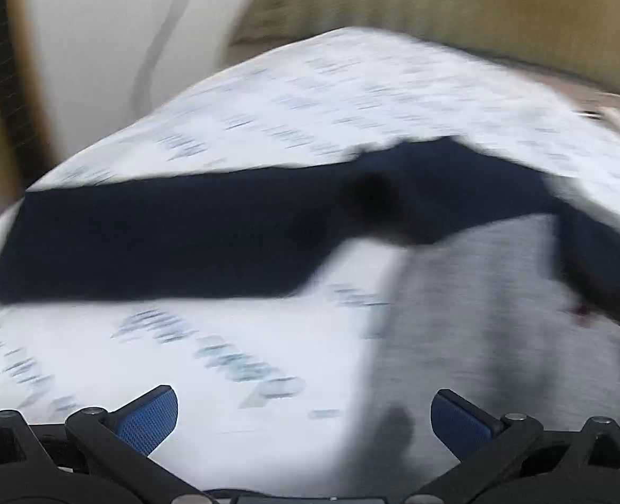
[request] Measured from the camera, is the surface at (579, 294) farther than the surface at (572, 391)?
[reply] yep
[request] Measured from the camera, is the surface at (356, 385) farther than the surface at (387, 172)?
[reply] nope
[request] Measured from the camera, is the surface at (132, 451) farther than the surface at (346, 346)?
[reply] nope
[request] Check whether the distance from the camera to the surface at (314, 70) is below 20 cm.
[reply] nope
